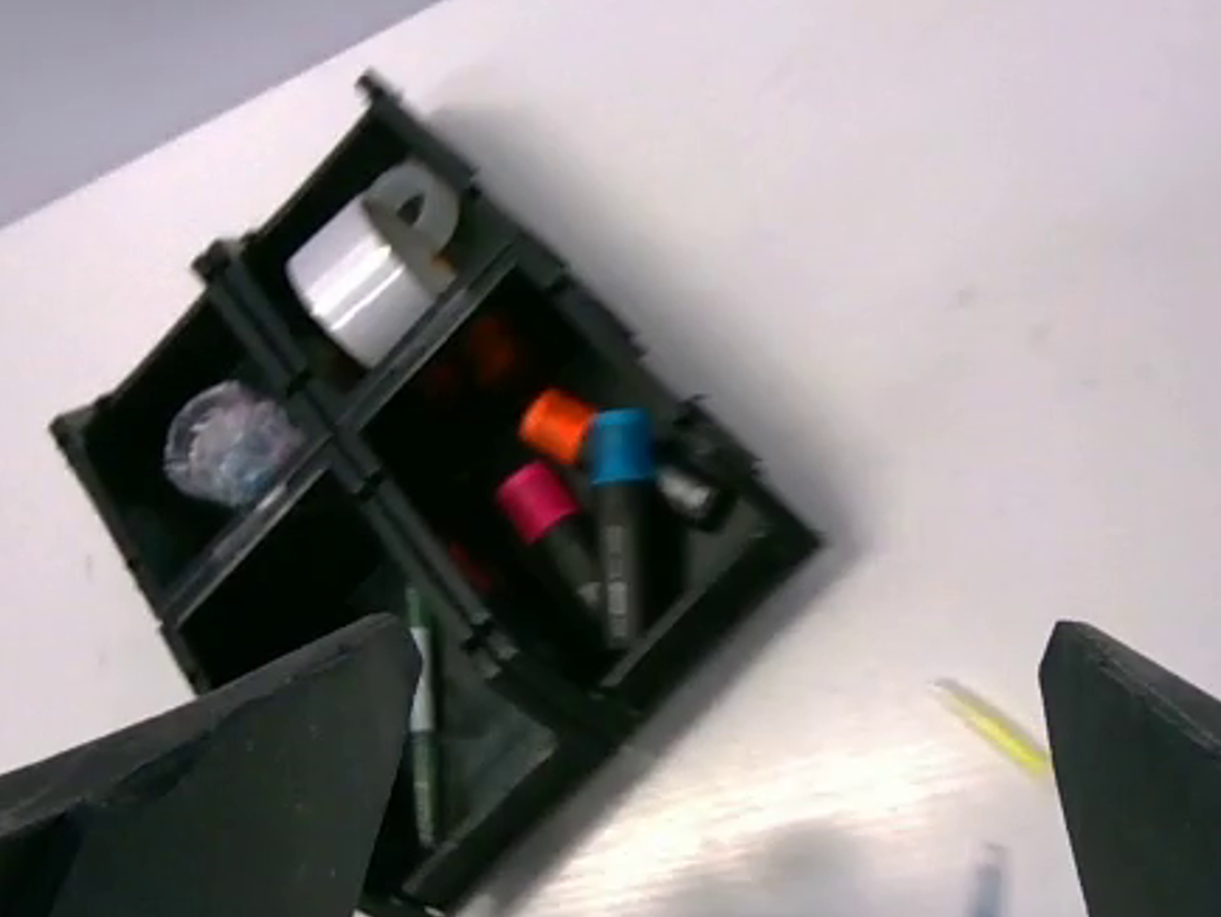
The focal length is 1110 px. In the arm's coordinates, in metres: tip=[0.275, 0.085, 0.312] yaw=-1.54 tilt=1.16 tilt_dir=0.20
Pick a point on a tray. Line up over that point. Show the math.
Tray: pixel (741, 578)
Spot straight below the gripper: (1043, 749)
Gap right in the image ≈ -0.108 m
Gap up in the image ≈ 0.067 m
Image right, in the arm's axes = (cos(yaw), sin(yaw)) = (cos(-1.54), sin(-1.54)) = (0.031, -1.000)
Image up, in the arm's axes = (-sin(yaw), cos(yaw)) = (1.000, 0.031)
Move = gap right × image right + gap up × image up = -0.108 × (0.031, -1.000) + 0.067 × (1.000, 0.031) = (0.064, 0.110) m
Target = tip + move = (0.275, 0.085) + (0.064, 0.110) = (0.339, 0.195) m
Length of the move = √(0.064² + 0.110²) = 0.127 m
Already lined up (within 0.02 m)? 0.127 ≥ 0.02, so no
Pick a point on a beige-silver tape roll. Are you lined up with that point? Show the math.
Beige-silver tape roll: pixel (369, 257)
Spot straight below the gripper: (1043, 749)
Gap right in the image ≈ -0.266 m
Gap up in the image ≈ 0.211 m
Image right, in the arm's axes = (cos(yaw), sin(yaw)) = (cos(-1.54), sin(-1.54)) = (0.031, -1.000)
Image up, in the arm's axes = (-sin(yaw), cos(yaw)) = (1.000, 0.031)
Move = gap right × image right + gap up × image up = -0.266 × (0.031, -1.000) + 0.211 × (1.000, 0.031) = (0.203, 0.273) m
Target = tip + move = (0.275, 0.085) + (0.203, 0.273) = (0.478, 0.358) m
Length of the move = √(0.203² + 0.273²) = 0.340 m
Lined up (within 0.02 m)? 0.340 ≥ 0.02, so no
